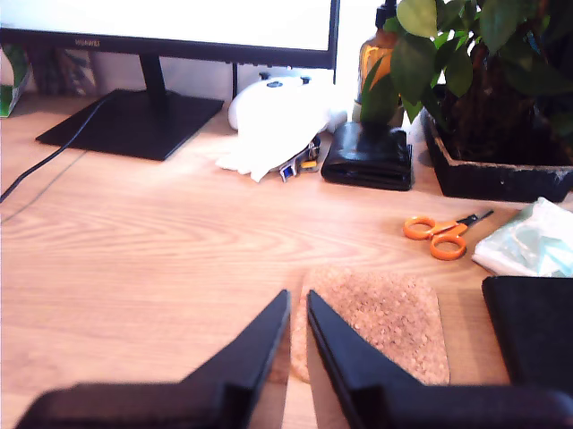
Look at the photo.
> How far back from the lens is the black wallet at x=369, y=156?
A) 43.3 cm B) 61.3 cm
A
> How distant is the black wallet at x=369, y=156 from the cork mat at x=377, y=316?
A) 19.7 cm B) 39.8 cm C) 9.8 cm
A
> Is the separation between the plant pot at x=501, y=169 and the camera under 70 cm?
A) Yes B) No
A
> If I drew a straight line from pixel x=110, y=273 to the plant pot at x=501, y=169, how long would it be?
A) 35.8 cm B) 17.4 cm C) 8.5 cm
A
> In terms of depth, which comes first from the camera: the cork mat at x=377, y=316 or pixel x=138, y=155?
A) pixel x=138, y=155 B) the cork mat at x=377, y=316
B
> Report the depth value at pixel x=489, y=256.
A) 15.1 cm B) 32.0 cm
B
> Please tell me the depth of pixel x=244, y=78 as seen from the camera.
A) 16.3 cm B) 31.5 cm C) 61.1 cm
C
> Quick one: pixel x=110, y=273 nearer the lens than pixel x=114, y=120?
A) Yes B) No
A
